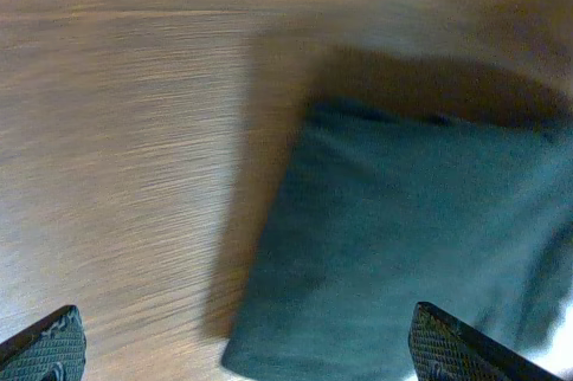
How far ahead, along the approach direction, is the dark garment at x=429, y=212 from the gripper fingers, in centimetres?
14.1 centimetres along the approach axis.
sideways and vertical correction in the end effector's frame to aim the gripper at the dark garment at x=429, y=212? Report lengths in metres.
It's 0.114 metres right and 0.048 metres down in the gripper's frame.
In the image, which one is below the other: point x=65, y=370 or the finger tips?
In the image, point x=65, y=370 is below the finger tips.
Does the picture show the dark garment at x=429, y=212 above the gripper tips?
Yes.
